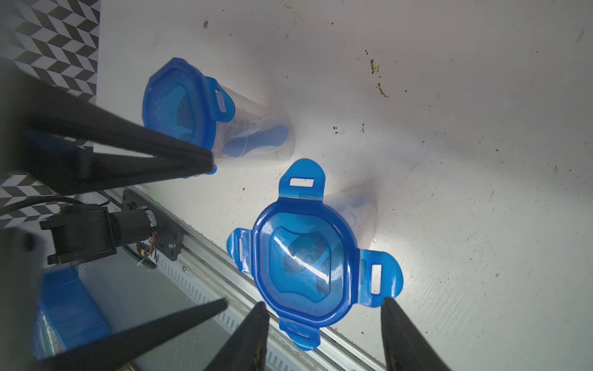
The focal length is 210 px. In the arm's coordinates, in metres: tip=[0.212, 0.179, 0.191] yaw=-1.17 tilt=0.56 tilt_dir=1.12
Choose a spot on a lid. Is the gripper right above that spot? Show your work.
Lid: at (299, 253)
Spot straight below the gripper: (338, 276)
Gap right in the picture ≈ -0.027 m
Gap up in the picture ≈ 0.010 m
Picture right, in the arm's axes = (cos(yaw), sin(yaw)) = (cos(-1.17), sin(-1.17)) = (0.390, -0.921)
Picture up, in the arm's axes = (-sin(yaw), cos(yaw)) = (0.921, 0.390)
Move = gap right * picture right + gap up * picture up = -0.027 * (0.390, -0.921) + 0.010 * (0.921, 0.390) = (-0.001, 0.029) m
New position = tip + move = (0.212, 0.179) + (-0.001, 0.029) = (0.211, 0.208) m
Distance to move = sqrt((-0.001)^2 + 0.029^2) = 0.029 m
Lined up (within 0.02 m)? 0.029 >= 0.02, so no
